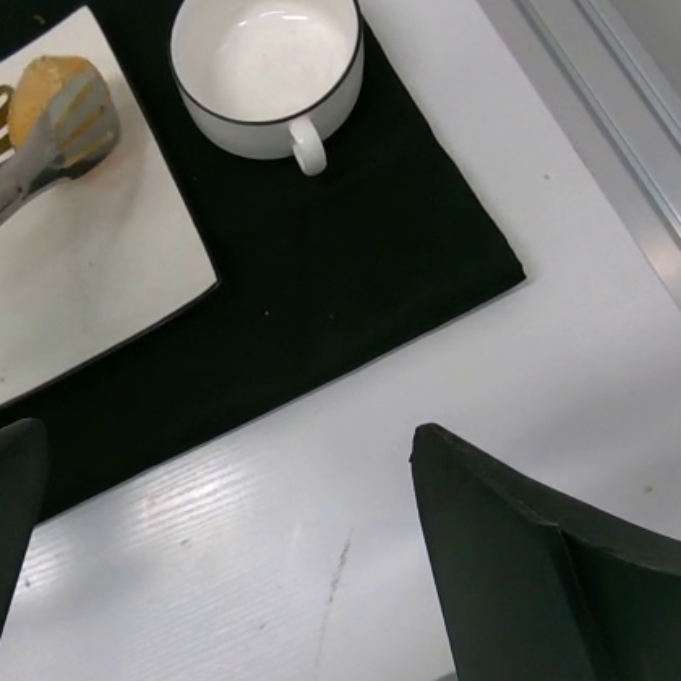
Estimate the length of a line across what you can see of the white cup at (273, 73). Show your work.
True span: about 10.3 cm
Edges: (174, 73), (360, 73)
Span in the image = 360 - 174 = 186 px
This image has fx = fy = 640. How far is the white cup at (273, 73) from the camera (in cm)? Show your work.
Depth = focal length * true span / span in the image = 640 * 10.3 / 186 = 35.4 cm
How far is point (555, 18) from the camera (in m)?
0.38
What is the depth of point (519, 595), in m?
0.09
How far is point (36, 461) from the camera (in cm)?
14.6
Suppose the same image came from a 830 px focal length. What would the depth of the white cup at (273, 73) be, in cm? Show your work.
Depth = focal length * true span / span in the image = 830 * 10.3 / 186 = 46.0 cm
